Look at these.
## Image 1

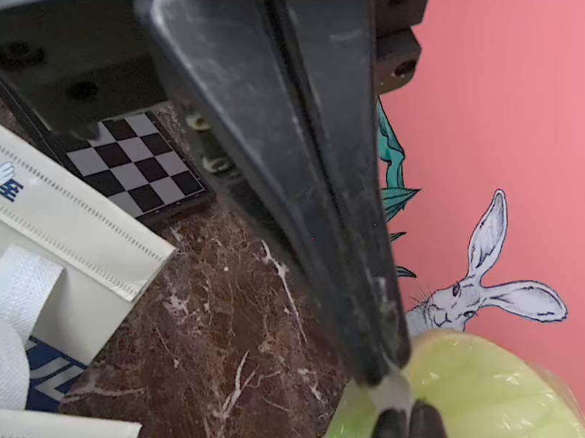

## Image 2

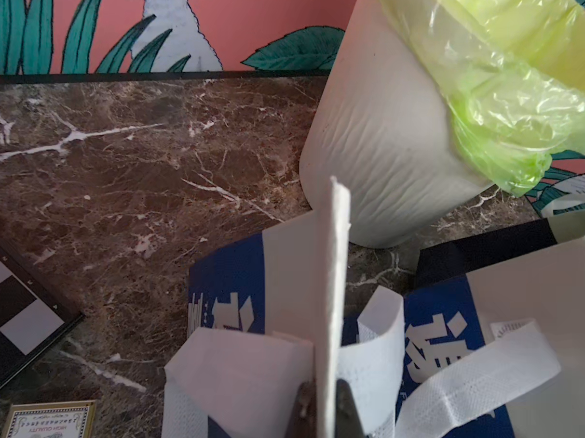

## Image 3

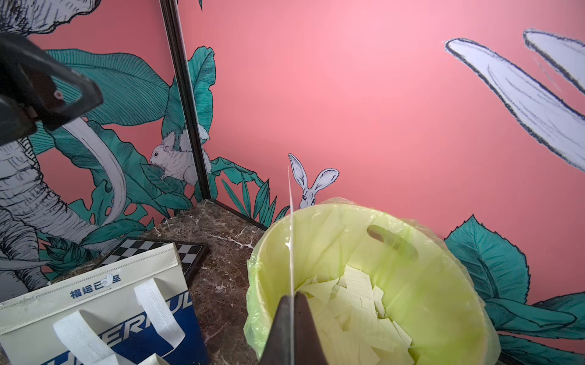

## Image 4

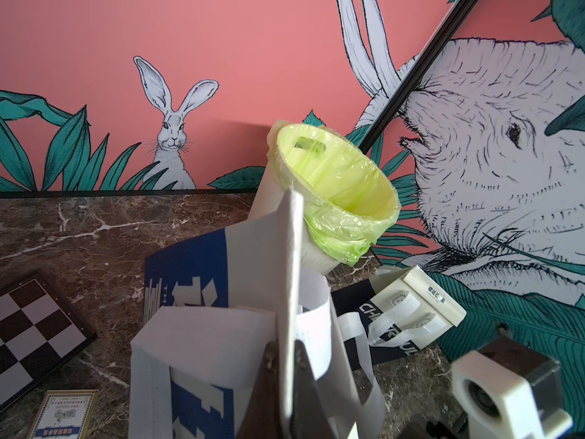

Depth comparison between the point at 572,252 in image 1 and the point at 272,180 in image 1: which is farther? The point at 572,252 in image 1.
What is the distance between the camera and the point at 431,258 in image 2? Approximately 439 mm.
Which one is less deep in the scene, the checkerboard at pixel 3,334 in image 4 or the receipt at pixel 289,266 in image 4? The receipt.
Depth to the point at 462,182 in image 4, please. Approximately 722 mm.
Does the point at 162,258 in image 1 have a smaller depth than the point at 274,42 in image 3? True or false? True.
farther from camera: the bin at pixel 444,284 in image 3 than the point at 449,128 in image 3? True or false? False.
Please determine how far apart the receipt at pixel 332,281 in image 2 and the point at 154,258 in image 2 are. Approximately 349 mm.
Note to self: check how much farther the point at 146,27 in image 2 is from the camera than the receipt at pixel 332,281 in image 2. Approximately 400 mm.
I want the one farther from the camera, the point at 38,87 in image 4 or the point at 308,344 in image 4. The point at 38,87 in image 4.
